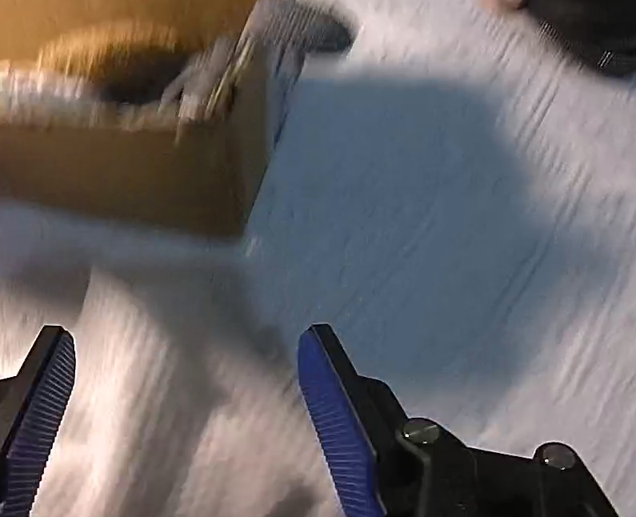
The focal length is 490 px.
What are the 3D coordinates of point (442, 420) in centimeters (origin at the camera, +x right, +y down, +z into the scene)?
(4.0, 4.9, 14.2)

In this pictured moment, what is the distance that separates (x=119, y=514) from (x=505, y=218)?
0.548 feet

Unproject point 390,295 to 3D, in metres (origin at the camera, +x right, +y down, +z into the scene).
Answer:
(0.025, 0.013, 0.168)

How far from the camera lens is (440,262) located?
0.174m

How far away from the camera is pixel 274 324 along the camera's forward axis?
0.163 meters

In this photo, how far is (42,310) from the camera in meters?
0.167

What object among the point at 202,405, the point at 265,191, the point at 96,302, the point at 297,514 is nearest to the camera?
the point at 297,514

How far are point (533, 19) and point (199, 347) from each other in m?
0.240

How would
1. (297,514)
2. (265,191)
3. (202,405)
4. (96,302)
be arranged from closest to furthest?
1. (297,514)
2. (202,405)
3. (96,302)
4. (265,191)

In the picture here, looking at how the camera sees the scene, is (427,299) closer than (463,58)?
Yes

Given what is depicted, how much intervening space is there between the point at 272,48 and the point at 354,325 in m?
0.092

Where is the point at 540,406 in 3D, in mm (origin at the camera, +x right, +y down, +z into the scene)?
(73, 47, 141)

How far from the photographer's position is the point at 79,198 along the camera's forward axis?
0.173 meters

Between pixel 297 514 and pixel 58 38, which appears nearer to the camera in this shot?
pixel 297 514

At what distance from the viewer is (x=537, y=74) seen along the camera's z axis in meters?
0.232

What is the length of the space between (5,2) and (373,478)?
0.314 meters

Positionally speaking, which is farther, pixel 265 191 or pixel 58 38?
pixel 58 38

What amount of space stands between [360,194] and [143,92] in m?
0.118

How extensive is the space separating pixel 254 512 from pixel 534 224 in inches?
5.50

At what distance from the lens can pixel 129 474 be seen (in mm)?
133

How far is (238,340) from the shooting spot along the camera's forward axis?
16.0 centimetres

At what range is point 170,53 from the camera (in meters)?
0.224

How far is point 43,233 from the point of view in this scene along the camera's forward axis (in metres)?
0.188
